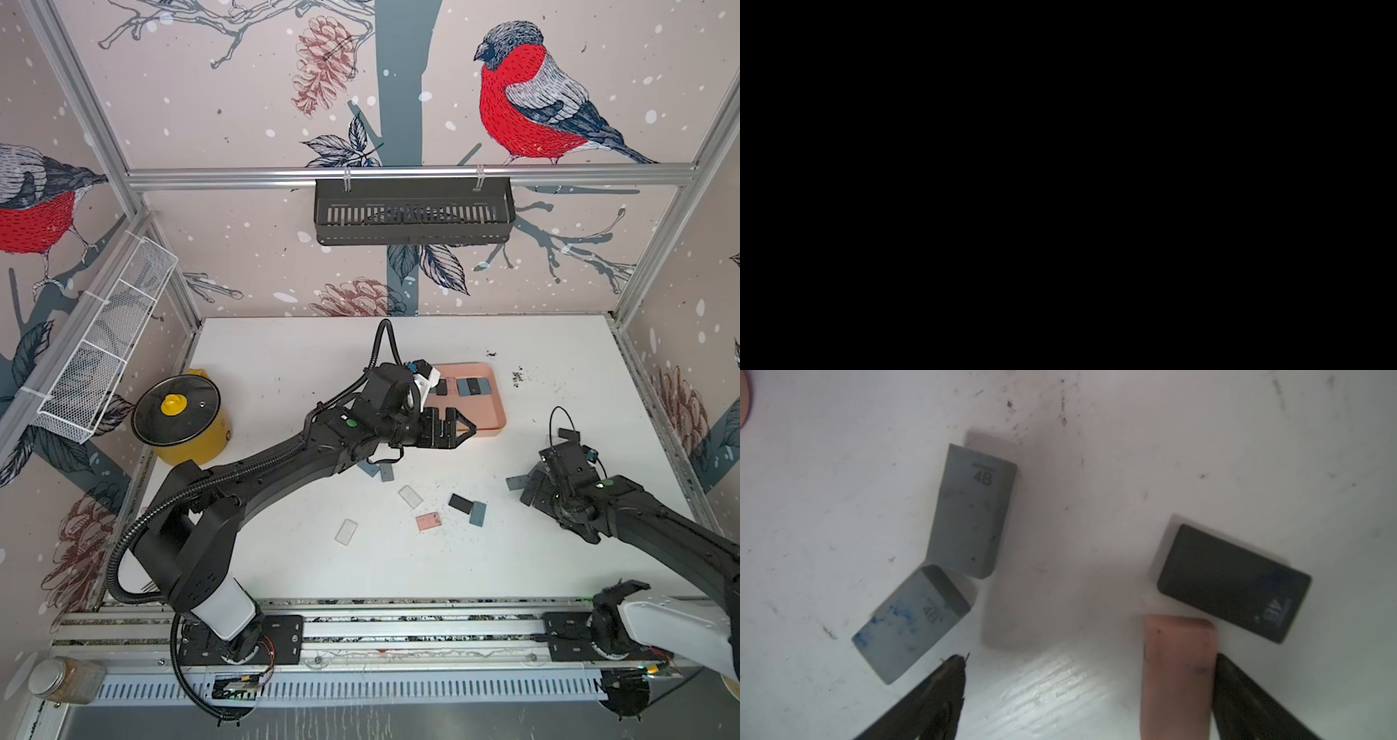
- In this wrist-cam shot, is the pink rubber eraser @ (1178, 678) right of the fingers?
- Yes
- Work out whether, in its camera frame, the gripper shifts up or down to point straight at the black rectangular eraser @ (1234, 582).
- Pointing the TCP at the black rectangular eraser @ (1234, 582) means moving it in the image up.
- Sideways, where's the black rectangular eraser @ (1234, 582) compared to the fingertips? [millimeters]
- The TCP must translate sideways to align with the black rectangular eraser @ (1234, 582), by 51 mm to the right.
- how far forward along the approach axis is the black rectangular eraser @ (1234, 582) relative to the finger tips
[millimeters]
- Along the tool axis, the black rectangular eraser @ (1234, 582) sits beyond the tool tip by 7 mm.
